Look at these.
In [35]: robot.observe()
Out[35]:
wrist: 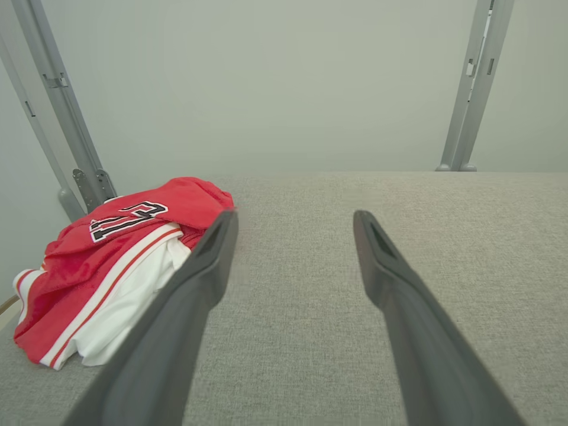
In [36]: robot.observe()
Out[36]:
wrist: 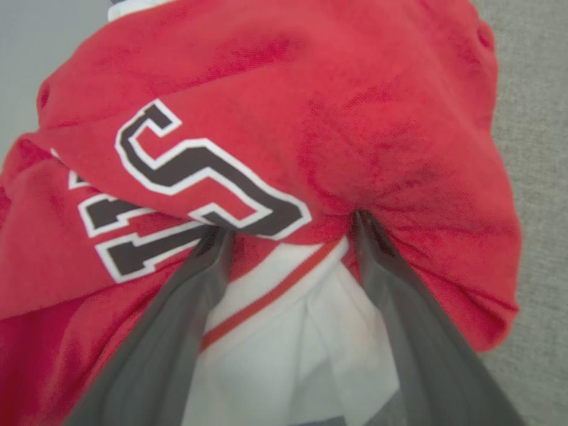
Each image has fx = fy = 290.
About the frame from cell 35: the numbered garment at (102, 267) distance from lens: 10.3 inches
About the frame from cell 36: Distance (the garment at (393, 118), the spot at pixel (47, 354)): 4.5 inches
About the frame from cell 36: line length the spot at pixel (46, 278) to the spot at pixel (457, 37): 5.5 inches
